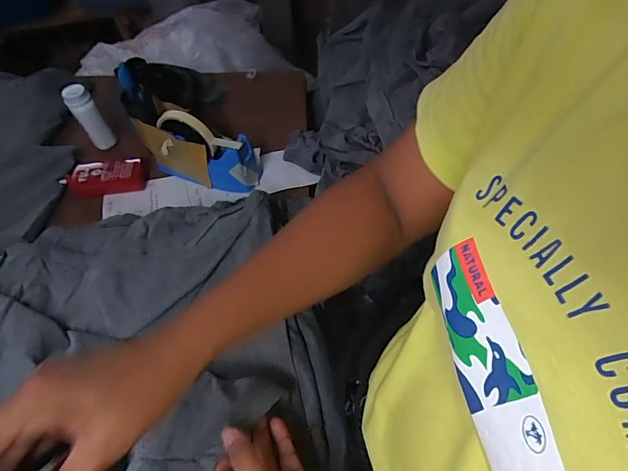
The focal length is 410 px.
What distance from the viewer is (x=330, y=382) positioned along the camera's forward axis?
16.48 inches

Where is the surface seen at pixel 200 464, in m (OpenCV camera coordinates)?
(-0.093, 0.188, 0.338)

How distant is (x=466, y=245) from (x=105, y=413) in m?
0.21

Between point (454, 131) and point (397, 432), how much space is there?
20.7cm

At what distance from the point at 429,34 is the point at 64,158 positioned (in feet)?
1.91

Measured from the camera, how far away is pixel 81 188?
23.26 inches

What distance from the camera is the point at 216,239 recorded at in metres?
0.47

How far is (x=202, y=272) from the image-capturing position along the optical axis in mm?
445

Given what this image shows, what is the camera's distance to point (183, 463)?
0.34m

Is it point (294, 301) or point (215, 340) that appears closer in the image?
point (215, 340)

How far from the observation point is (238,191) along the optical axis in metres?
0.60

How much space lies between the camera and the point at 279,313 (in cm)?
30.9

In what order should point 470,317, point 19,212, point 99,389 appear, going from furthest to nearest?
point 19,212 > point 99,389 > point 470,317

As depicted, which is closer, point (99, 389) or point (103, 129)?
point (99, 389)

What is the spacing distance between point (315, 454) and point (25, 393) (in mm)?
261

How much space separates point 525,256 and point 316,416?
0.28m

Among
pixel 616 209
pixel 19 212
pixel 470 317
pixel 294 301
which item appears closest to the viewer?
pixel 616 209

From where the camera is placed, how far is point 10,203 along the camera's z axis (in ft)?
1.92

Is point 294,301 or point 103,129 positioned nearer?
point 294,301

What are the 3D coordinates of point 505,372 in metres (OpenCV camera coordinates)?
(0.085, 0.061, 0.183)

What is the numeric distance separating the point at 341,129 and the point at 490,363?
0.42 meters

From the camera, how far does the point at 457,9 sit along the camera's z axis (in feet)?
2.16

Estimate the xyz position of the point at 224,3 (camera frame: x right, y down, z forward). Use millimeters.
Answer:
(-206, -531, 936)
